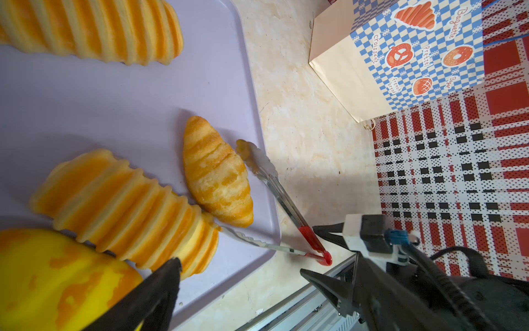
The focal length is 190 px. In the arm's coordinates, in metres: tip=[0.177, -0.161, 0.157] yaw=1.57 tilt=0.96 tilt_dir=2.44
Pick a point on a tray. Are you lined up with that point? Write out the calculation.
Tray: at (76, 106)
Going straight down, the gripper lands at: (186, 242)
Error right in the picture ≈ -0.089 m
Error up in the picture ≈ 0.110 m
Picture right, in the arm's axes = (cos(yaw), sin(yaw)) = (cos(1.57), sin(1.57)) = (0.001, 1.000)
Picture up, in the arm's axes = (-sin(yaw), cos(yaw)) = (-1.000, 0.001)
Move = error right × picture right + error up × picture up = -0.089 × (0.001, 1.000) + 0.110 × (-1.000, 0.001) = (-0.110, -0.089) m
New position = tip + move = (0.177, -0.161) + (-0.110, -0.089) = (0.067, -0.250) m
Distance to move = √((-0.110)² + (-0.089)²) = 0.141 m
Lined up (within 0.02 m)? 0.141 ≥ 0.02, so no
